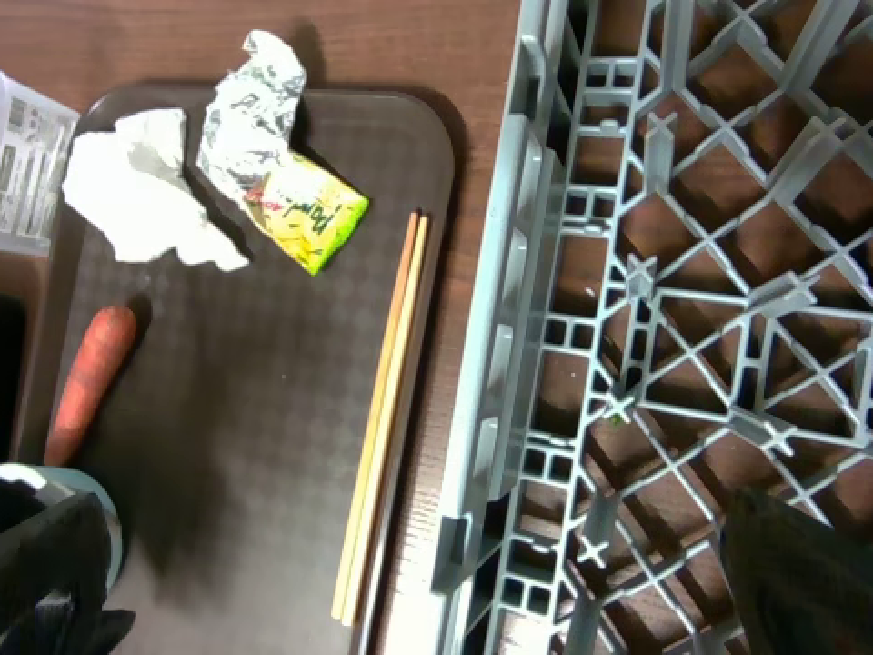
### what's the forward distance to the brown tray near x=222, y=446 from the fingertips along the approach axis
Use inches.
9 inches forward.

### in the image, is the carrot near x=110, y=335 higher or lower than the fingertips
Higher.

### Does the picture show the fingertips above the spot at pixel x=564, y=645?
Yes.

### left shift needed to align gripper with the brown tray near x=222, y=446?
yes

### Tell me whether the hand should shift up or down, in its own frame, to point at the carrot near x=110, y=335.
Down.

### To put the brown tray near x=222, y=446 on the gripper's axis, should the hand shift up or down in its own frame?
Down.

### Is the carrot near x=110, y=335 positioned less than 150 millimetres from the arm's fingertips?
no

